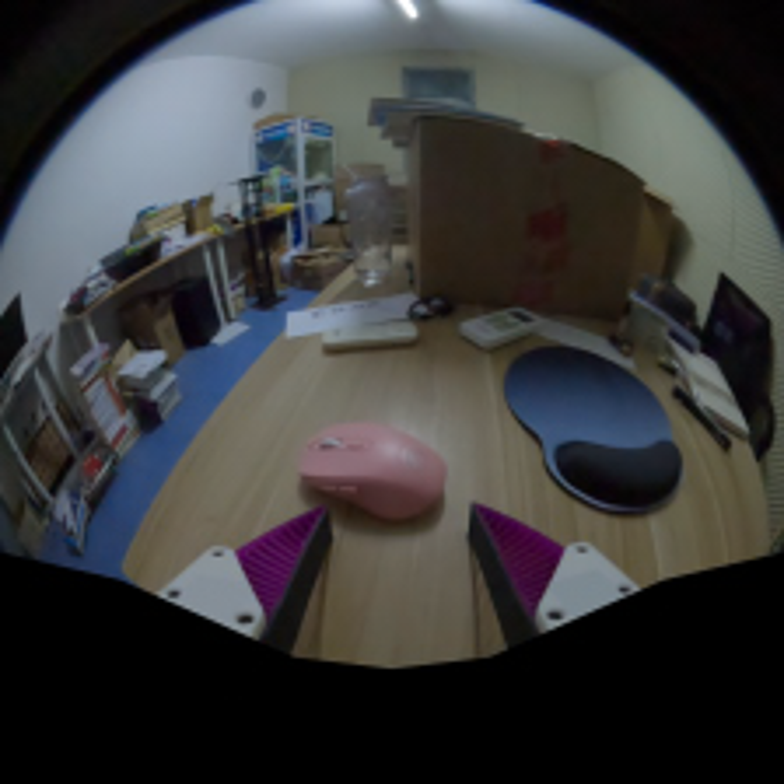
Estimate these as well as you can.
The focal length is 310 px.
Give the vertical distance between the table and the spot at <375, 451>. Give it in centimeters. It's 3.4 centimetres up.
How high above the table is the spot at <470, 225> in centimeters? It's 13.5 centimetres up.
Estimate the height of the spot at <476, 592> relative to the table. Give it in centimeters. It's 0.0 centimetres up.
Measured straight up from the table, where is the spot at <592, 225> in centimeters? Its height is 17.5 centimetres.
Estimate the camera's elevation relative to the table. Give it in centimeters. The camera is at 19.6 centimetres.
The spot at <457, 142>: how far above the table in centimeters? It's 26.8 centimetres up.
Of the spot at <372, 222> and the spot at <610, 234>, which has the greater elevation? The spot at <610, 234> is higher.
